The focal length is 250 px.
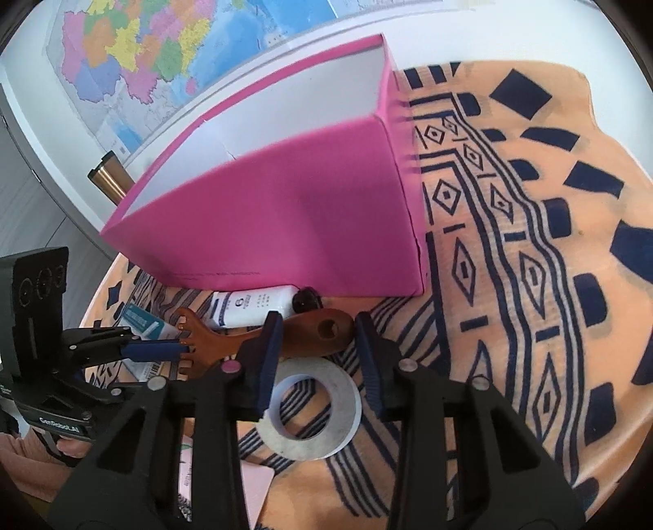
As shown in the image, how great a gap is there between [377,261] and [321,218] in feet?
0.12

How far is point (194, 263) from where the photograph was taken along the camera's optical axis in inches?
6.64

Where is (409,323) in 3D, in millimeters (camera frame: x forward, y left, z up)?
(124, -49, -36)

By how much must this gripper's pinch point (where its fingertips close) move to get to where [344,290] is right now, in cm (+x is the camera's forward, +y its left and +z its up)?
(1.6, -1.5, 1.6)

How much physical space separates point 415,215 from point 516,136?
0.20m

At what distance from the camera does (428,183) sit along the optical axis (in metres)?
0.18

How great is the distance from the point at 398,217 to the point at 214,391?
0.277 feet

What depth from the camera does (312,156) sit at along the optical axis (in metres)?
0.07

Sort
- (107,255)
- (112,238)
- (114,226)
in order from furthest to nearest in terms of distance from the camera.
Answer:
1. (107,255)
2. (112,238)
3. (114,226)

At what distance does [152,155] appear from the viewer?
500 mm

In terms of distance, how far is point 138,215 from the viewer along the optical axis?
129mm

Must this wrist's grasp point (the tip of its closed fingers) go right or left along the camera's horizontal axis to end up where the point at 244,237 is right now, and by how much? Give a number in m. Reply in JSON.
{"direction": "left", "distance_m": 0.037}

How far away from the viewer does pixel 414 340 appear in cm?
11.6

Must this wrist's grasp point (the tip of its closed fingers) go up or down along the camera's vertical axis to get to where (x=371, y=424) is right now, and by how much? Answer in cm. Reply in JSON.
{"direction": "down", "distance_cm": 4.5}

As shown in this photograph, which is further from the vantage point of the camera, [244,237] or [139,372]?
[139,372]

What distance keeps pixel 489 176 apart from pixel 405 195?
5.47 inches

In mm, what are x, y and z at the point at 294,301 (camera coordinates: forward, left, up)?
(145, 13, -27)

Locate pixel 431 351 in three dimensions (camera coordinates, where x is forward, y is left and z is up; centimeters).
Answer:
(10.8, -5.7, -4.7)

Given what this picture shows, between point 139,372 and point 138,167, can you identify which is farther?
point 138,167

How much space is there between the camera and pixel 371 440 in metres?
0.09

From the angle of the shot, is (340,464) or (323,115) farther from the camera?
(323,115)

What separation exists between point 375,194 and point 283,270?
0.08 m

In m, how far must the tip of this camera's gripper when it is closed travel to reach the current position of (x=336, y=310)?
0.02

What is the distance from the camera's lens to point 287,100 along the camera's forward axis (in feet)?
0.91

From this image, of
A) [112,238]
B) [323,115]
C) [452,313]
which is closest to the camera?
[452,313]

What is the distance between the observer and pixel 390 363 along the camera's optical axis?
3.10 inches

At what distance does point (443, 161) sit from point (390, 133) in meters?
0.17
